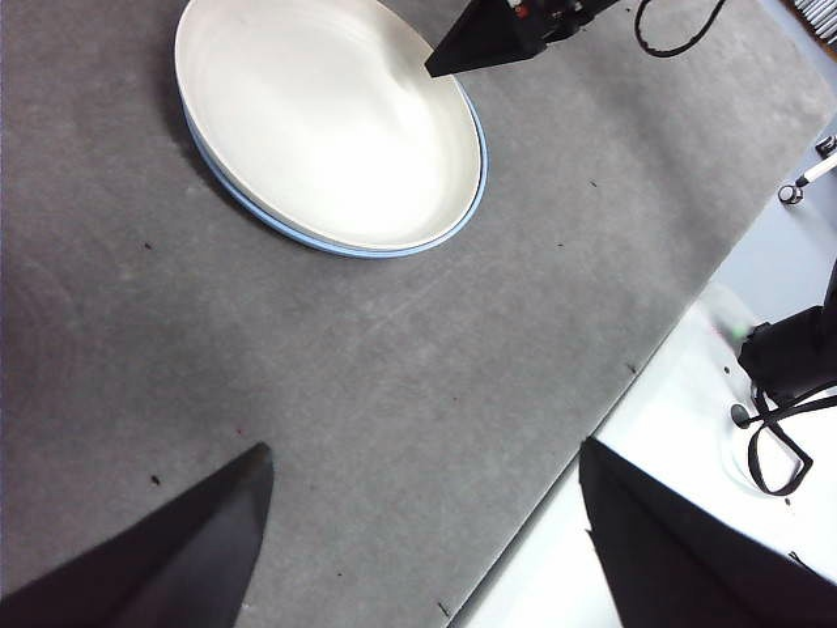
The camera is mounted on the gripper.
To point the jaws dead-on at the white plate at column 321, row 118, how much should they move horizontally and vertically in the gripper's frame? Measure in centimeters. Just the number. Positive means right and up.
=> -7.2, 5.5
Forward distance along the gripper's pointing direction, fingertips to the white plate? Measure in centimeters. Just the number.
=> 30.9
